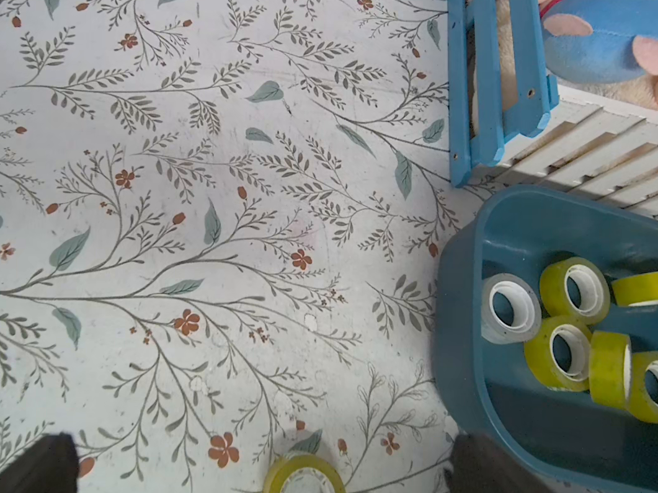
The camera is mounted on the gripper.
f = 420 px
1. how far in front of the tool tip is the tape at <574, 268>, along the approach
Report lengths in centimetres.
I'd say 21.0 centimetres.
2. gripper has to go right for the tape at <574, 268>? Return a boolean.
True
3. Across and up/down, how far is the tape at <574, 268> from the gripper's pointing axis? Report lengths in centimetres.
It's 23.3 centimetres to the right and 9.0 centimetres down.
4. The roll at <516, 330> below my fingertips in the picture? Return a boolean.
False.
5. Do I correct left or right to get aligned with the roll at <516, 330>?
Right!
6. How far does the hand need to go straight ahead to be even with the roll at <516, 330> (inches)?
Approximately 6.6 inches.
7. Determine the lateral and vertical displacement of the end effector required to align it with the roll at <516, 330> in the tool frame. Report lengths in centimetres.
The in-plane displacement from the gripper axis to the roll at <516, 330> amounts to 17.2 centimetres to the right and 11.2 centimetres down.
